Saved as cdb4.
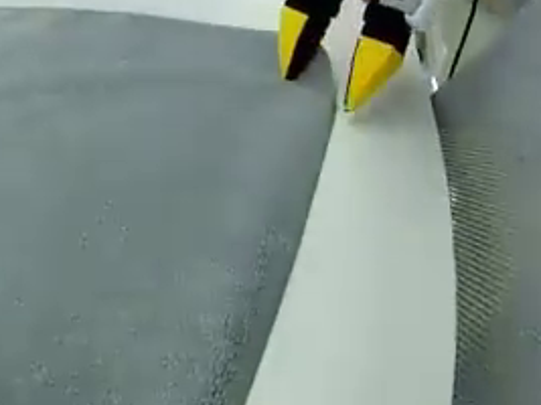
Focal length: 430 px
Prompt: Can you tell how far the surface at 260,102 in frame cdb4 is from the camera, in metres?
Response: about 0.250 meters

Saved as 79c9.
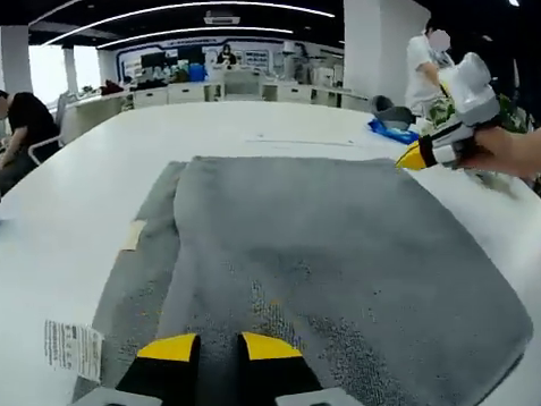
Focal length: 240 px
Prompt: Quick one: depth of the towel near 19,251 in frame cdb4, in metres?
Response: about 0.146 meters

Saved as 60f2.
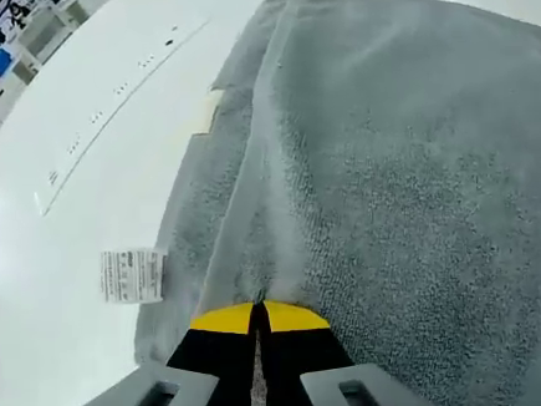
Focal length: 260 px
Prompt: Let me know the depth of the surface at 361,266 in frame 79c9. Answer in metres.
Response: about 0.167 meters

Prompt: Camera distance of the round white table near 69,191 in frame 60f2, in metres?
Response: about 0.202 meters

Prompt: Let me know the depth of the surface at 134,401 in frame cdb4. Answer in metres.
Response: about 0.120 meters

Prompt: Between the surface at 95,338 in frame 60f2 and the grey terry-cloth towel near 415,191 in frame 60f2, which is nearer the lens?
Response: the grey terry-cloth towel near 415,191 in frame 60f2

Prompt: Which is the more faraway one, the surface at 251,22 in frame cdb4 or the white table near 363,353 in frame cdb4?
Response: the surface at 251,22 in frame cdb4

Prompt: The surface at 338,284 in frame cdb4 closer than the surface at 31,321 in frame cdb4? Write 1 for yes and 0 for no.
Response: 0

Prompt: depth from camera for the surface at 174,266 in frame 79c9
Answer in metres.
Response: about 0.154 meters

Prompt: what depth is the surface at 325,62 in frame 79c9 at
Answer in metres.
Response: about 5.617 meters

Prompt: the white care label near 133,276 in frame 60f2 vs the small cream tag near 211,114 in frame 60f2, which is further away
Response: the small cream tag

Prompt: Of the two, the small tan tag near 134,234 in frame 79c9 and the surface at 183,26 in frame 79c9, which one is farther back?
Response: the surface at 183,26 in frame 79c9

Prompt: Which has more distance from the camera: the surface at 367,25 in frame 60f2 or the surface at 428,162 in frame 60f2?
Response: the surface at 367,25 in frame 60f2

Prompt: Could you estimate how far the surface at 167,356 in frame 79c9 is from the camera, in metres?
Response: about 0.073 meters

